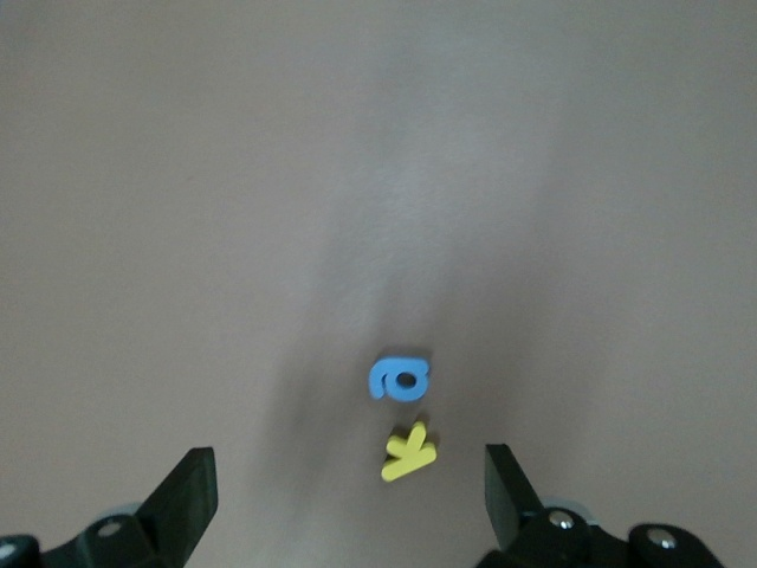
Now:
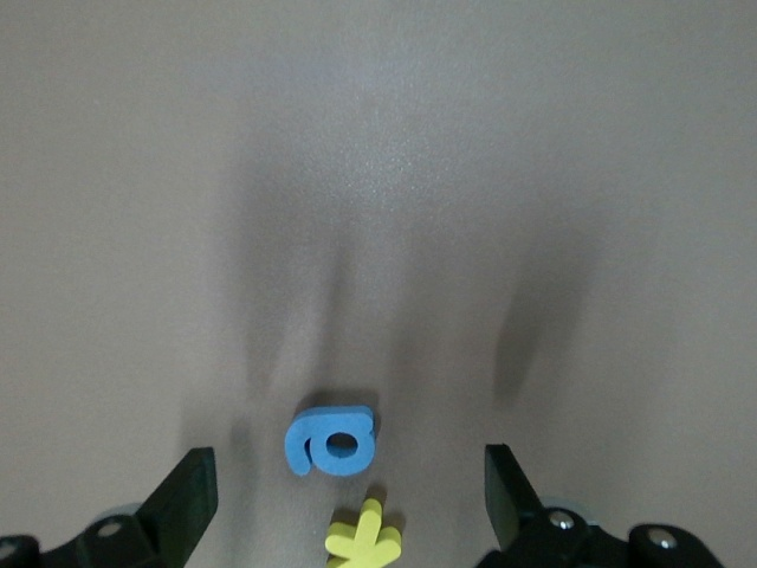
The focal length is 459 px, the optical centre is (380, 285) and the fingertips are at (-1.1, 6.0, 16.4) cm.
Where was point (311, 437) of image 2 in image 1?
[387, 373]
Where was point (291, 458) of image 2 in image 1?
[371, 386]
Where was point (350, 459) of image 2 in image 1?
[410, 391]
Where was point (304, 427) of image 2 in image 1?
[383, 367]
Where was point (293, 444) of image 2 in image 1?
[374, 377]
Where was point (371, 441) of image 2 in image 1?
[426, 380]
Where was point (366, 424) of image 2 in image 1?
[423, 368]
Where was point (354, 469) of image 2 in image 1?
[412, 397]
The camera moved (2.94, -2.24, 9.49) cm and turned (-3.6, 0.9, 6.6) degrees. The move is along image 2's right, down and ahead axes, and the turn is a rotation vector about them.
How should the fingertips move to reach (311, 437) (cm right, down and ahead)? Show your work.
Same point in image 1: (387, 373)
Lens distortion: small
Without the rotation = (387, 373) rotated by (3.6, -0.9, -6.6) degrees = (388, 343)
Disparity in y = 343 - 437 = -94 px
Pixels from centre = 343 - 285 = 58 px
Depth = (focal length * move down - pixels from centre * move ahead) / disparity = (459 * (-2.24) - 58 * 9.49) / (-94) = (-1028.16 - 550.42) / (-94) = -1578.58 / (-94) = 16.8 cm
Right of the camera = (x - centre x) * depth / focal length = (311 - 380) * 16.8 / 459 = -2.5 cm
Down from the camera = (y - centre y) * depth / focal length = (437 - 285) * 16.8 / 459 = 5.6 cm
Offset = (right, down, depth) - fingertips = (-2.5, 5.6, 16.8) - (-1.1, 6.0, 16.4) = (-1.4, -0.4, 0.4) cm
Between the fingers? yes
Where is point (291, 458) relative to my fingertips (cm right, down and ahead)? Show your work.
Same point in image 1: (371, 386)
Lens distortion: small
Without the rotation = (371, 386) rotated by (3.6, -0.9, -6.6) degrees = (374, 357)
Disparity in y = 357 - 458 = -101 px
Pixels from centre = 357 - 285 = 72 px
Depth = (focal length * move down - pixels from centre * move ahead) / disparity = (459 * (-2.24) - 72 * 9.49) / (-101) = (-1028.16 - 683.28) / (-101) = -1711.44 / (-101) = 16.9 cm
Right of the camera = (x - centre x) * depth / focal length = (291 - 380) * 16.9 / 459 = -3.3 cm
Down from the camera = (y - centre y) * depth / focal length = (458 - 285) * 16.9 / 459 = 6.4 cm
Offset = (right, down, depth) - fingertips = (-3.3, 6.4, 16.9) - (-1.1, 6.0, 16.4) = (-2.2, 0.4, 0.5) cm
Between the fingers? maybe
